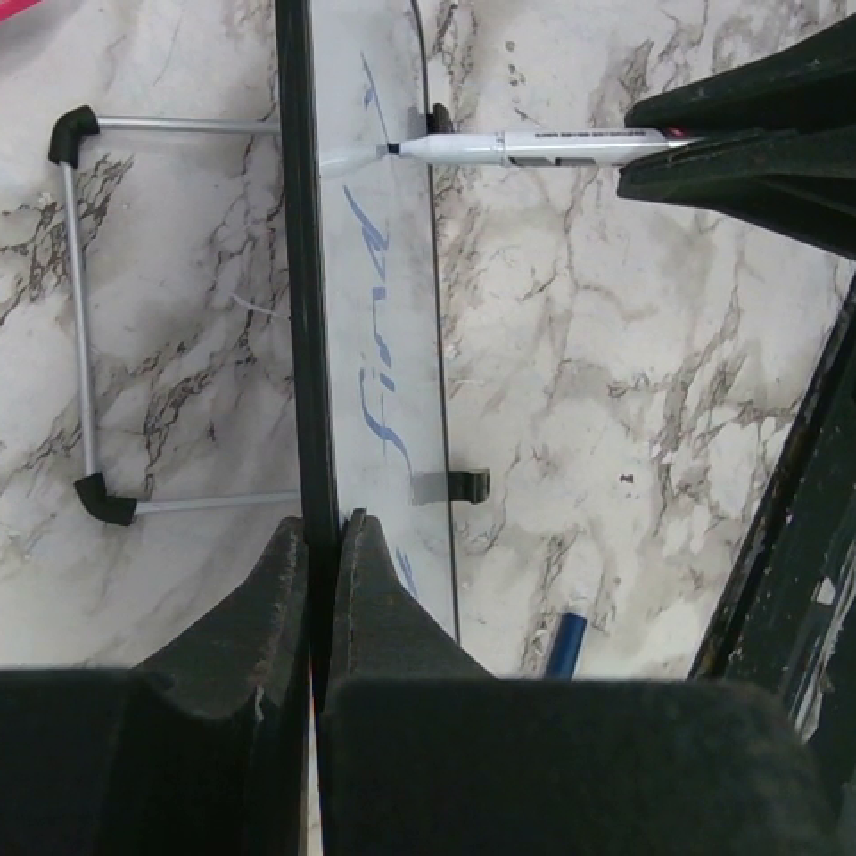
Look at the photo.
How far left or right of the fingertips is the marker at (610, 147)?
Just about 7.4 cm right.

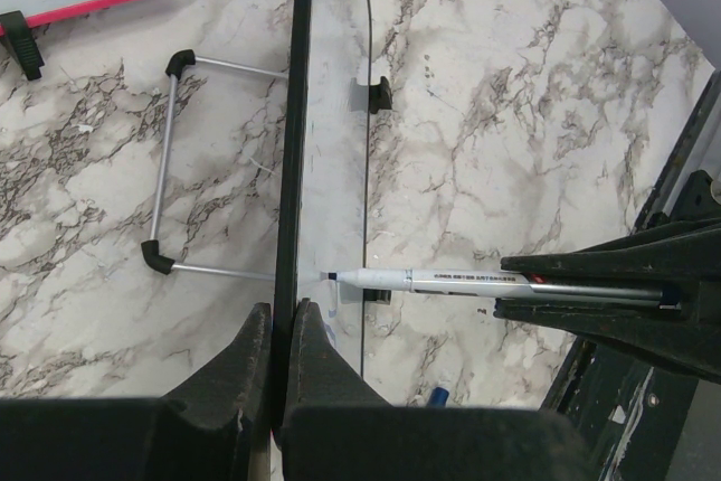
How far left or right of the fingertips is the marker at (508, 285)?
Just about 8.6 cm right.

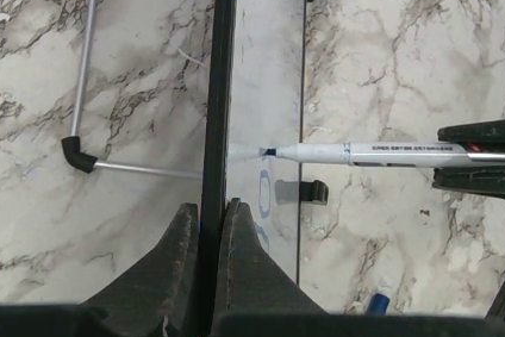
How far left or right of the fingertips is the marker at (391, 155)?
Just about 6.6 cm right.

